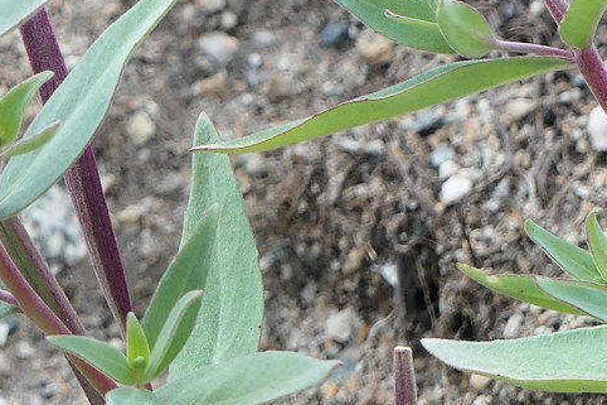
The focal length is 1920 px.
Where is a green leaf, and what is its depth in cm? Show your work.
Pixel: (398, 100)
Edge pixels: (207, 148), (564, 61)
Span in the image = √((564 - 207)² + (148 - 61)²) = 367 px
Physical span ≈ 3.3 cm
Depth = focal length × physical span / span in the image = 1920 × 3.3 / 367 = 17.3 cm
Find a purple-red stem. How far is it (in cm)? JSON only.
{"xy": [39, 63], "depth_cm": 19.3}
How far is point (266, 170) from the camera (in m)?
0.275
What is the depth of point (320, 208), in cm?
26.7
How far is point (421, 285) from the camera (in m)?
0.256
